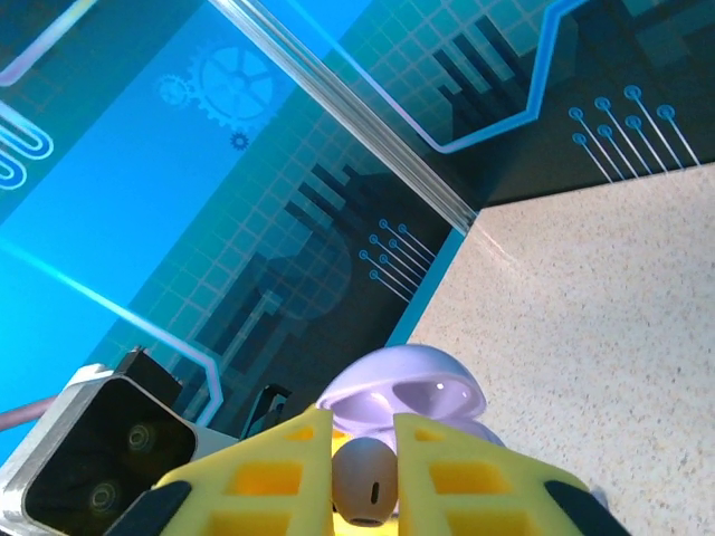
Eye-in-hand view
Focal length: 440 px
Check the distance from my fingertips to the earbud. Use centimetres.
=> 0.8 cm
